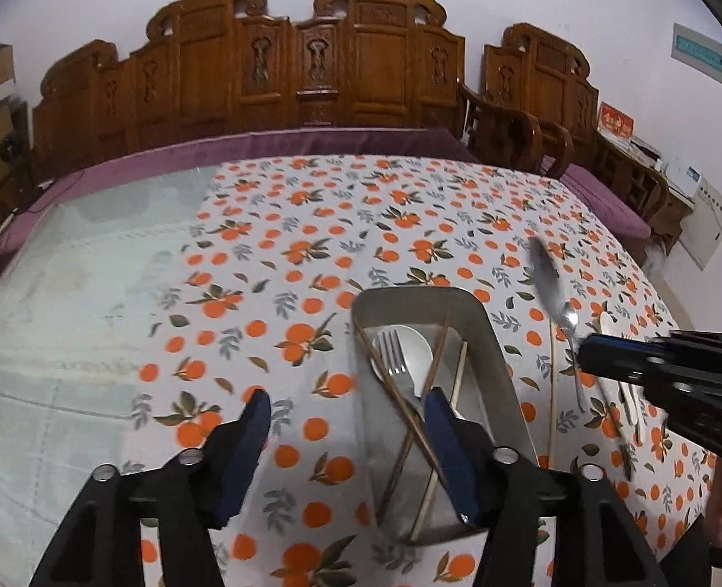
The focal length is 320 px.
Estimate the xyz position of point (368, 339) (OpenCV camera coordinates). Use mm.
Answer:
(7, 39, 267)

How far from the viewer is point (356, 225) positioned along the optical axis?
0.439 meters

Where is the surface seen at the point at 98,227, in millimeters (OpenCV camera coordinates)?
(-493, -137, 434)

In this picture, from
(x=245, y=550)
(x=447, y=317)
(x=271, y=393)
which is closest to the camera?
(x=245, y=550)

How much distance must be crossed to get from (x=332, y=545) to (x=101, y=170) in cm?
148.7

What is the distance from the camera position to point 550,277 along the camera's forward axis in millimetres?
152

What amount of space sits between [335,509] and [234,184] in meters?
0.525

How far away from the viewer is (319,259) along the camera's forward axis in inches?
15.04

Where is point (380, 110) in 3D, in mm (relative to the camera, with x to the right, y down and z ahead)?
(84, -732, 1107)

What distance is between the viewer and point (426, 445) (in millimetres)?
231

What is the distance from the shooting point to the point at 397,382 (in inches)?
10.14

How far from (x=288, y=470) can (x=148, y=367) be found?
6.91 inches

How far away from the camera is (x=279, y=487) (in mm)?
201

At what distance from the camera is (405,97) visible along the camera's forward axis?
1.087 meters

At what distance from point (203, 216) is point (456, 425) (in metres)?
0.475

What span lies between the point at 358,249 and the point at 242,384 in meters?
0.221

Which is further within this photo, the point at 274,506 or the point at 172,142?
the point at 172,142

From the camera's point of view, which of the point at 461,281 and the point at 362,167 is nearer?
the point at 461,281

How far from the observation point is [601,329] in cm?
32.0

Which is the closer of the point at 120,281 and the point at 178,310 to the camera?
the point at 178,310

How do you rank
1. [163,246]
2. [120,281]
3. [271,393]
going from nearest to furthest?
[271,393] → [120,281] → [163,246]

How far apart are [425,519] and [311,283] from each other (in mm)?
265

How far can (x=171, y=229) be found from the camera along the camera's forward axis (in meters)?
0.422
